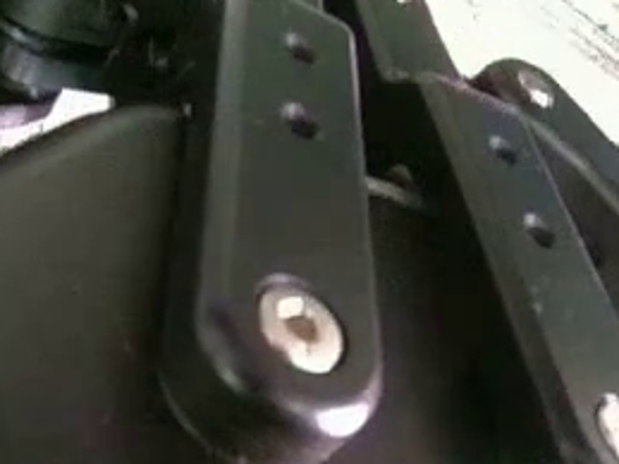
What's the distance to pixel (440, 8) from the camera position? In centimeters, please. 19 cm
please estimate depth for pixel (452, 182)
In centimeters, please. 10 cm
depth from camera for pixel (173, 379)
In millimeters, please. 70 mm
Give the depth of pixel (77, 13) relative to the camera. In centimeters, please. 12 cm
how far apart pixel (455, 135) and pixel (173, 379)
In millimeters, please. 50 mm
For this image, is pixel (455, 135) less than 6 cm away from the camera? nope
